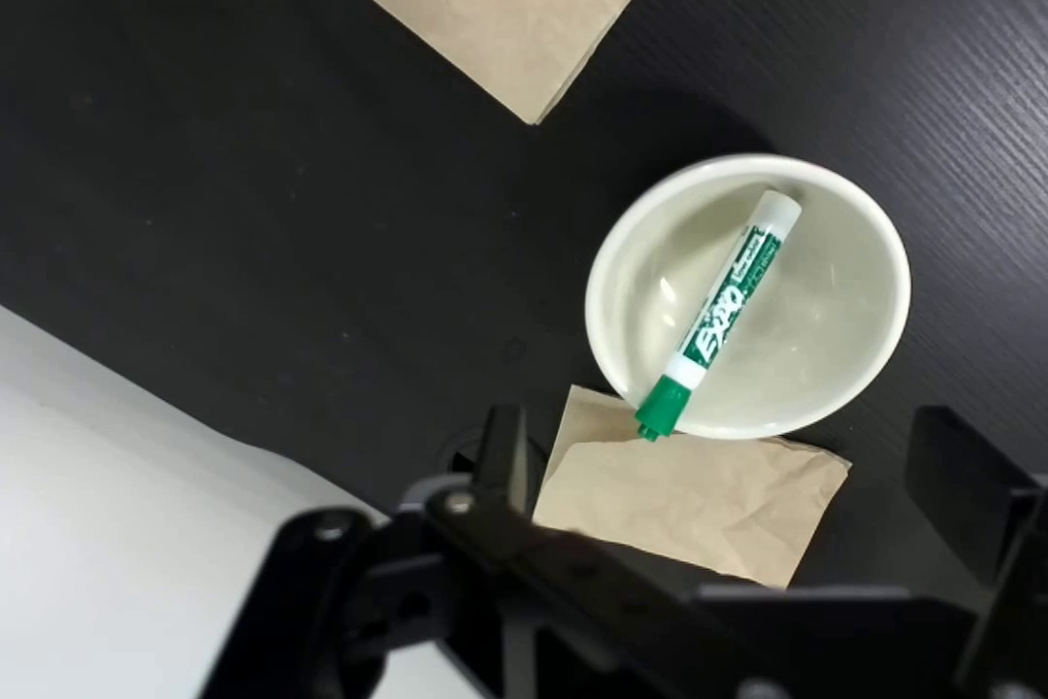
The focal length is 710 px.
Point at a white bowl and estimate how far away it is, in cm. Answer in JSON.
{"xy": [818, 328], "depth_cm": 33.1}
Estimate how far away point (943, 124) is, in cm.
30.4
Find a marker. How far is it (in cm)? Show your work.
Location: (774, 215)
Edge pixels: (645, 438), (786, 196)
Span in pixels = √((786 − 645)² + (438 − 196)²) = 280 px
Physical span ≈ 11.7 cm
Distance from the camera = focal length × physical span / span in pixels = 710 × 11.7 / 280 = 29.7 cm
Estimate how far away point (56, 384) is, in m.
0.48
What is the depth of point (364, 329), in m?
0.37
